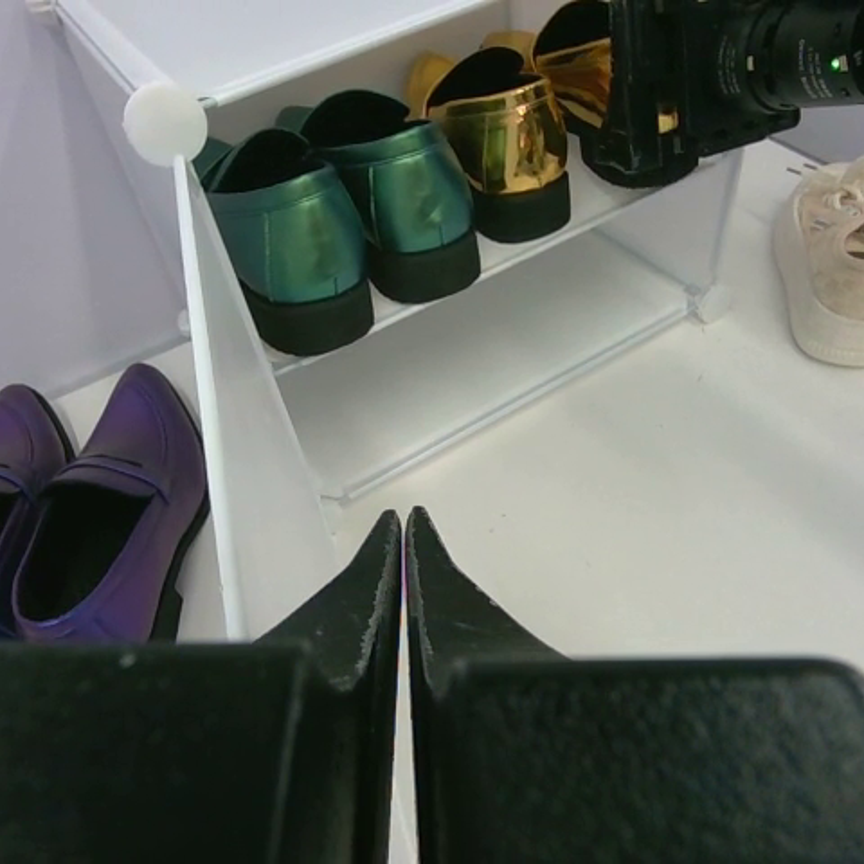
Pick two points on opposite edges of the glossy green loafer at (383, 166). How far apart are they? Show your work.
Real size ≈ 16.2 cm
Endpoints: (340, 93), (457, 290)
Size in the image = sqrt((457 - 340)^2 + (290 - 93)^2) = 229 px
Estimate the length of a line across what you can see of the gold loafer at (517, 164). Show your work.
Real size ≈ 14.1 cm
Endpoints: (461, 61), (553, 229)
Size in the image = sqrt((553 - 461)^2 + (229 - 61)^2) = 192 px
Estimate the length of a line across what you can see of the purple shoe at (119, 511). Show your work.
Real size ≈ 11.1 cm
Endpoints: (46, 492), (197, 532)
Size in the image = sqrt((197 - 46)^2 + (532 - 492)^2) = 156 px
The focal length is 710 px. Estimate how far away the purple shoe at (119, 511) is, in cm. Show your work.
Depth = focal length * real size / size in the image = 710 * 11.1 / 156 = 50.5 cm
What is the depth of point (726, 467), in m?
0.54
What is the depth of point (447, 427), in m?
0.59
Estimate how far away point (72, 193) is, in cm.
60.5
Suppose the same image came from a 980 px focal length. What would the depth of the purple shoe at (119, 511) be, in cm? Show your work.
Depth = focal length * real size / size in the image = 980 * 11.1 / 156 = 69.7 cm
